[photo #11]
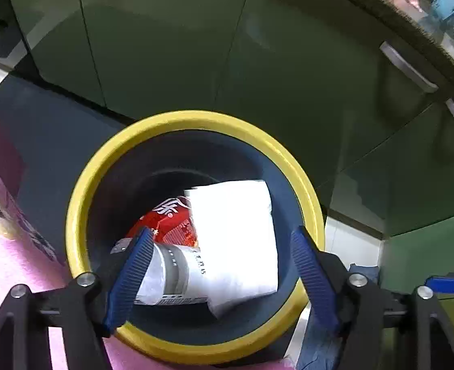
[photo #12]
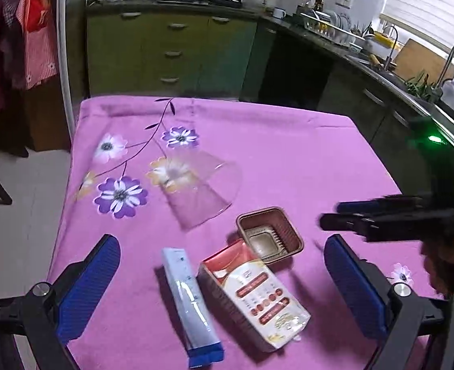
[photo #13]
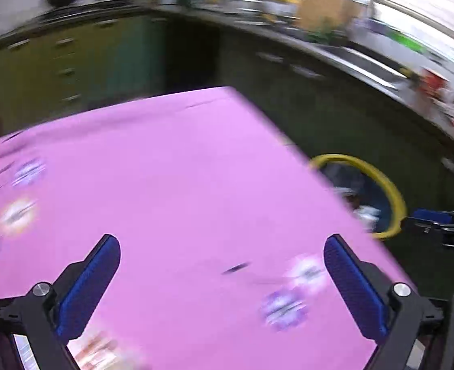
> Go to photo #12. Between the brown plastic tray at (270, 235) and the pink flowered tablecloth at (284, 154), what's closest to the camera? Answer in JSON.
{"answer": "brown plastic tray"}
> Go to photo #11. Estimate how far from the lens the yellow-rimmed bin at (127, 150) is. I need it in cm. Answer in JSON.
{"answer_cm": 21.8}
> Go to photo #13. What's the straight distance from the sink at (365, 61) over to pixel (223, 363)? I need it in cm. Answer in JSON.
{"answer_cm": 117.4}
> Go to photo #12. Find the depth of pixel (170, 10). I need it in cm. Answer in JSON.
{"answer_cm": 134.0}
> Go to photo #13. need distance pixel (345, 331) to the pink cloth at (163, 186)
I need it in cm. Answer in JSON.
{"answer_cm": 29.6}
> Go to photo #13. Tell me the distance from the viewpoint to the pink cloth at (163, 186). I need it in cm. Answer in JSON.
{"answer_cm": 33.6}
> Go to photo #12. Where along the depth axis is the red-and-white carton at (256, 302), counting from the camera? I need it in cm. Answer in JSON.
{"answer_cm": 21.5}
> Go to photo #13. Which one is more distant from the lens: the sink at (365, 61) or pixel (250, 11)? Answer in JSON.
{"answer": "pixel (250, 11)"}
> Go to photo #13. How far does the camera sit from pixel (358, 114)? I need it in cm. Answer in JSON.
{"answer_cm": 71.5}
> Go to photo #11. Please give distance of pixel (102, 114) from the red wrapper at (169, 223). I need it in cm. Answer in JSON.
{"answer_cm": 82.3}
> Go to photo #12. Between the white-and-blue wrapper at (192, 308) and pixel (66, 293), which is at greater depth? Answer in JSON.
{"answer": "white-and-blue wrapper at (192, 308)"}
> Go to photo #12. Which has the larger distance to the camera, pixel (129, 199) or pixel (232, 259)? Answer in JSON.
{"answer": "pixel (129, 199)"}
